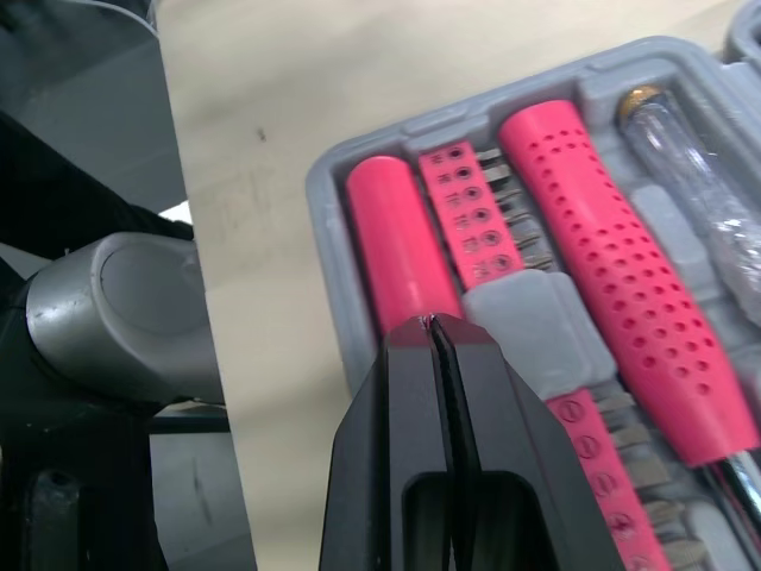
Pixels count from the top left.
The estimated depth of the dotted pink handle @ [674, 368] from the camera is 10 centimeters.
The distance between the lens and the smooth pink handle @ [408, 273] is 12 centimeters.
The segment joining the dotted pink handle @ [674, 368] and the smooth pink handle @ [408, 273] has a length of 6 centimeters.
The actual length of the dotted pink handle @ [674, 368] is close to 10 centimeters.
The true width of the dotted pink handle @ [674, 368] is 2 centimeters.
